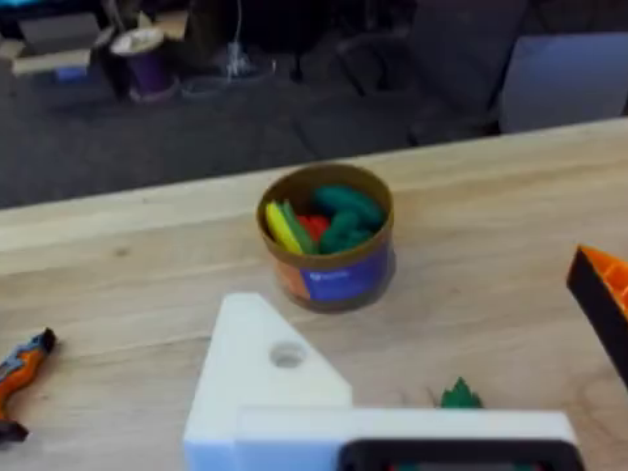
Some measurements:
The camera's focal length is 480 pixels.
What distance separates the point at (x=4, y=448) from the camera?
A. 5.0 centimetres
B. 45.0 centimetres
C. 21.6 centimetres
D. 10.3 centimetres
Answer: B
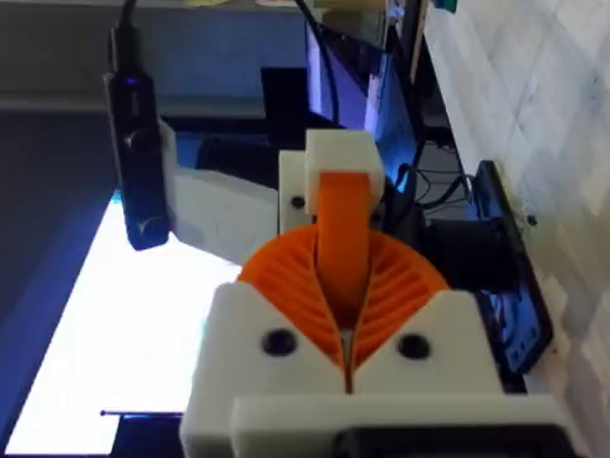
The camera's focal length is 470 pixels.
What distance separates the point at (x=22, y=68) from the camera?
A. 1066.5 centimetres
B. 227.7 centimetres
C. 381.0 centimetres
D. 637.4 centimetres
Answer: C
